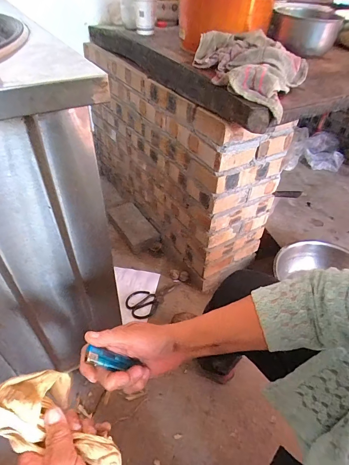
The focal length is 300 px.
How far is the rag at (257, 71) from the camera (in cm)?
62.5
